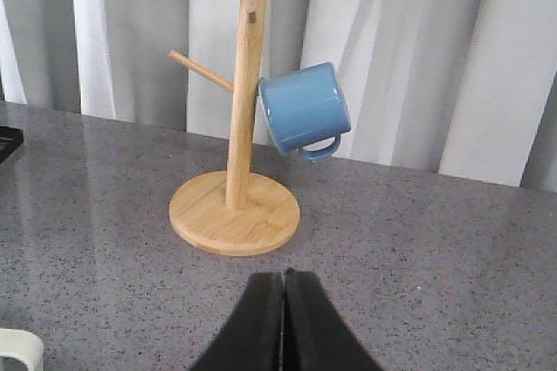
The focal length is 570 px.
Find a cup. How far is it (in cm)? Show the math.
Position in the image: (303, 103)
Opposite edges: (268, 125), (346, 104)
Span in the image = sqrt((346 - 268)^2 + (125 - 104)^2) = 81 px
Physical span ≈ 6.9 cm
Distance from the camera = focal length * physical span / span in the image = 570 * 6.9 / 81 = 48.6 cm
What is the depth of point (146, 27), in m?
0.69
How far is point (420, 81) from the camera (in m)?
0.65
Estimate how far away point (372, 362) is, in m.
0.08
